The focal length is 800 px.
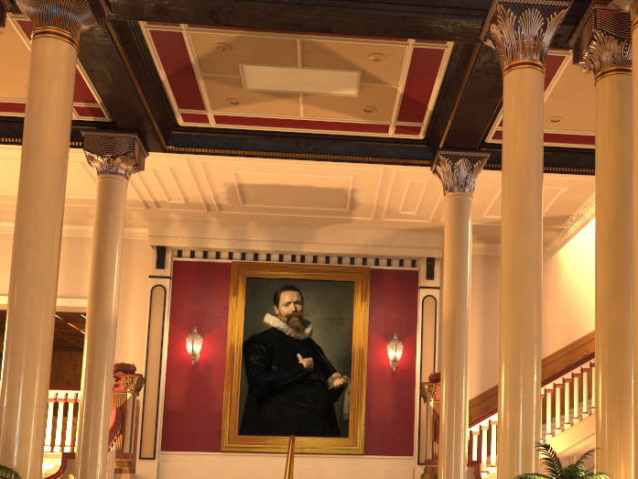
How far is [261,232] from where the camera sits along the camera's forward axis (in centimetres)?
1465

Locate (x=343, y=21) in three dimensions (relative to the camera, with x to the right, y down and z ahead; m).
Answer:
(0.21, -1.91, 7.59)

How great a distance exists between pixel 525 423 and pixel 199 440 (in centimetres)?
895

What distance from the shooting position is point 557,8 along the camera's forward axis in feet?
23.0

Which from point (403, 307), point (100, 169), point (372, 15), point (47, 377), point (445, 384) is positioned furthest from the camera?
point (403, 307)

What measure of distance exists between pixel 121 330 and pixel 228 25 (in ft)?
27.3

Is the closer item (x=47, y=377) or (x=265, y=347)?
(x=47, y=377)

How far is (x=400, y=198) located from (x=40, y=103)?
7.15 metres

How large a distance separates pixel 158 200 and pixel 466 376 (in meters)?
6.56

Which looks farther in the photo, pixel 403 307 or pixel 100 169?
pixel 403 307

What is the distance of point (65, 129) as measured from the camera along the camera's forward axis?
692 cm

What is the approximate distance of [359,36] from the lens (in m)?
8.39

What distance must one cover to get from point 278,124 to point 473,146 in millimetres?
2449

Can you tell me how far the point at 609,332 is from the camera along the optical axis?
20.9 ft

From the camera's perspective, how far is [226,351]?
14385 millimetres

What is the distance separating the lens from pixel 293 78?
9280 mm

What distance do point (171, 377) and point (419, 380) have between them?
4447mm

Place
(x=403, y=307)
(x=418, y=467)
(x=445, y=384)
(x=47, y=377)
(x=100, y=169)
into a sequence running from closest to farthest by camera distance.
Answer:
(x=47, y=377), (x=445, y=384), (x=100, y=169), (x=418, y=467), (x=403, y=307)

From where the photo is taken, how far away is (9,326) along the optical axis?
637 centimetres

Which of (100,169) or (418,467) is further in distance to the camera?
(418,467)

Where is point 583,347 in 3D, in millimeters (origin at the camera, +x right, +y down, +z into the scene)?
(5038, 2006, 14662)

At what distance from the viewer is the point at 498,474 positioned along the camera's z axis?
6.13 m

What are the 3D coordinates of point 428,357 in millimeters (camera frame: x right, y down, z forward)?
(2014, 2126, 14273)
